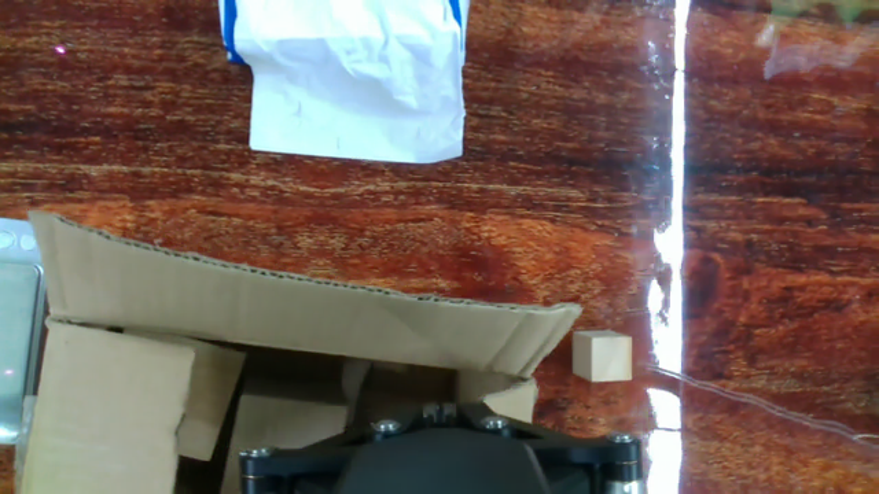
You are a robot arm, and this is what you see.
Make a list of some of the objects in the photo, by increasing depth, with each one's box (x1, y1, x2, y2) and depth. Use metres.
cardboard box: [22, 214, 581, 494], 0.247 m
silver electronic device: [0, 218, 45, 445], 0.349 m
white paper bag: [221, 0, 468, 163], 0.377 m
small wooden cube: [573, 331, 632, 383], 0.423 m

